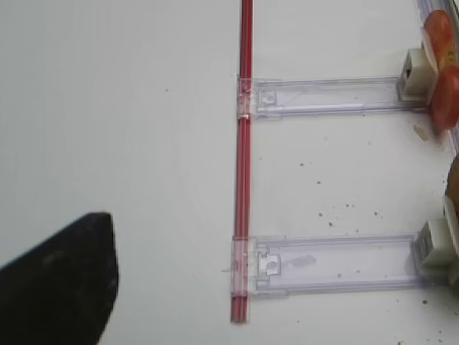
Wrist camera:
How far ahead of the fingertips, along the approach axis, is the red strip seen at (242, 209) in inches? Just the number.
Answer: 8.1
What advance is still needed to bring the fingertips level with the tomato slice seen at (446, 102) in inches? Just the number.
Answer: 8.9
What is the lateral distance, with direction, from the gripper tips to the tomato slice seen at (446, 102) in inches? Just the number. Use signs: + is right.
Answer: 4.4
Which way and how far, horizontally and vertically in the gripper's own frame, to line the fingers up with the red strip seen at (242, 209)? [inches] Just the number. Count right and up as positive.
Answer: [-1.2, -4.4]
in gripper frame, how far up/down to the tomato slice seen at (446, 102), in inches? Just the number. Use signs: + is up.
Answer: -1.5
